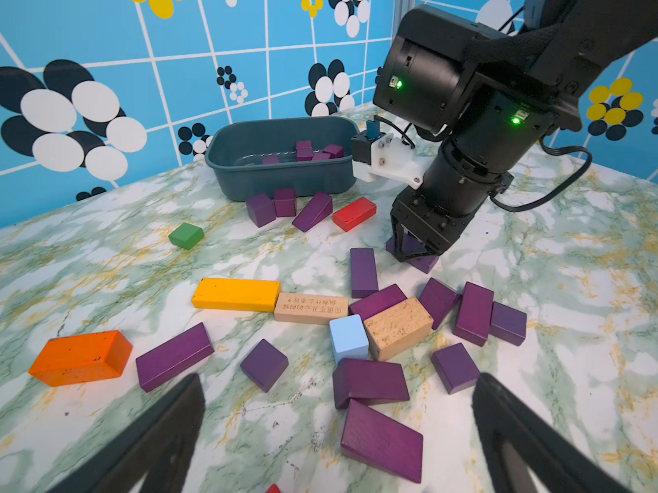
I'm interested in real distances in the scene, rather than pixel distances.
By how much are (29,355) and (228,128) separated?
1.247 ft

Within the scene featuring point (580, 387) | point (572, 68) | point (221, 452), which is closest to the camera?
point (572, 68)

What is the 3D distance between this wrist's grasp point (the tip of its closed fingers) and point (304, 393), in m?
0.17

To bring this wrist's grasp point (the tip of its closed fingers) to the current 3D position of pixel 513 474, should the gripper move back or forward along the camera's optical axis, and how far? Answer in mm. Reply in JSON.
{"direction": "back", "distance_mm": 17}

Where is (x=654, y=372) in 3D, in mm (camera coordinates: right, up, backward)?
(290, -105, -248)

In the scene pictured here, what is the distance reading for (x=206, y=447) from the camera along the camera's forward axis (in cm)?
22.3

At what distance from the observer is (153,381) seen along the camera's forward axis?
0.25 meters

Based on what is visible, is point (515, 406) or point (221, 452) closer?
point (515, 406)

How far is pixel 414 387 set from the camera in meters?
0.25

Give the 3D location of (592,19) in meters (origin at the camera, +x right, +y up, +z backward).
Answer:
(0.132, 0.106, -0.130)

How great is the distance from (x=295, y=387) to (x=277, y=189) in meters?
0.27

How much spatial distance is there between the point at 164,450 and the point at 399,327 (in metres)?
0.21

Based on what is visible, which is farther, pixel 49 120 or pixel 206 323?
pixel 49 120

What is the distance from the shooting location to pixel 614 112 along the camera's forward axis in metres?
0.50

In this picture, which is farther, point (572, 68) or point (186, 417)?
point (572, 68)

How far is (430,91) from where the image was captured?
186mm

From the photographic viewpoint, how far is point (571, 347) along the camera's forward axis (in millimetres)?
266

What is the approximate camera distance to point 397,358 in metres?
0.27

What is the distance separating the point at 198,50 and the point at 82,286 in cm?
39.2

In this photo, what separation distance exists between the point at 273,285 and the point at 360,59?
0.65 metres

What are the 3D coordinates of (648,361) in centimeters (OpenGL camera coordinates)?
(29.3, -9.9, -25.5)

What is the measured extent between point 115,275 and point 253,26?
0.47m

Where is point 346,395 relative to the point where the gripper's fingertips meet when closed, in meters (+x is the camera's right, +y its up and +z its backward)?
(0.013, -0.065, -0.128)

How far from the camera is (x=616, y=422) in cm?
22.4

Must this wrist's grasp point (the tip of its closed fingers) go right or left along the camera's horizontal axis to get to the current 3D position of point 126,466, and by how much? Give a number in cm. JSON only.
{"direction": "left", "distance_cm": 4.7}

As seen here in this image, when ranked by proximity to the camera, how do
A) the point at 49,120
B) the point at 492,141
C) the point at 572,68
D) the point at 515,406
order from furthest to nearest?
the point at 49,120 → the point at 492,141 → the point at 572,68 → the point at 515,406

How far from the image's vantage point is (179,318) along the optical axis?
30.2cm
